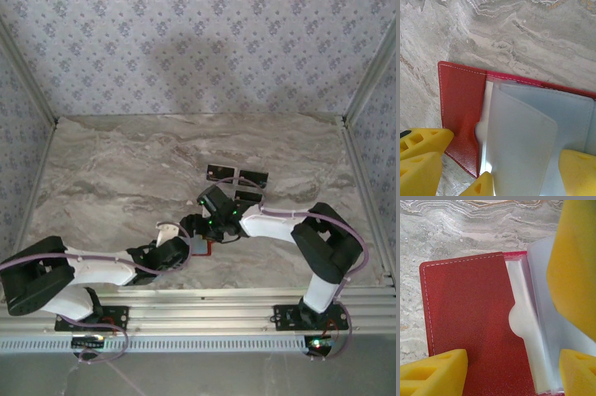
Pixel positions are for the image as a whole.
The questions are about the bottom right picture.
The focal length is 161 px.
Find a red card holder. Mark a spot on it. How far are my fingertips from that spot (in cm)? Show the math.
Where the fingertips would meet: at (513, 358), depth ≈ 9.3 cm
Red card holder: at (468, 318), depth ≈ 10.1 cm
Ahead = object depth - fingertip depth = 10.1 - 9.3 = 0.8 cm
Right of the fingertips ≈ -2.8 cm
Down from the fingertips ≈ -2.2 cm
Total distance = √(ahead² + right² + down²) = √(0.8² + (-2.8)² + (-2.2)²) = 3.6 cm
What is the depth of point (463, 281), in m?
0.11
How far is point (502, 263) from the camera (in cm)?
11.4
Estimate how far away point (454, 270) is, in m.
0.11
